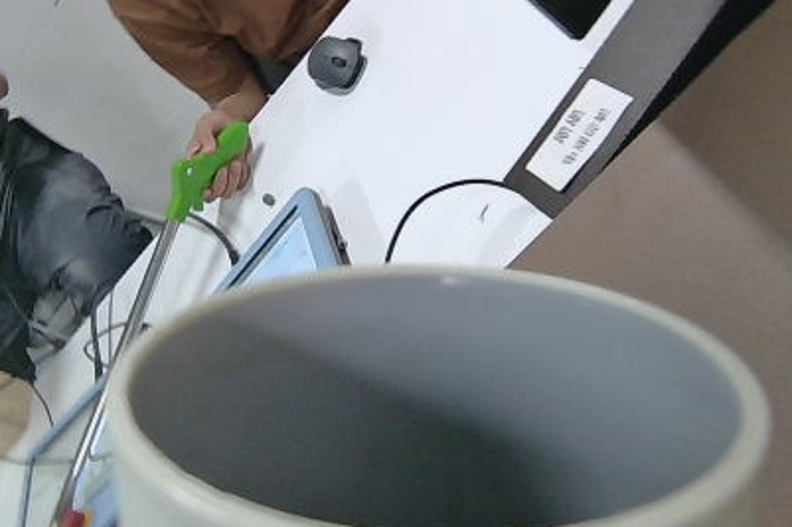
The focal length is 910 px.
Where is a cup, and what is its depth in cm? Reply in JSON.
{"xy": [397, 454], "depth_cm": 15.9}
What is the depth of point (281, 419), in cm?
14.9
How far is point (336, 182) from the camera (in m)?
1.000
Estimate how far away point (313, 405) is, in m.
0.153
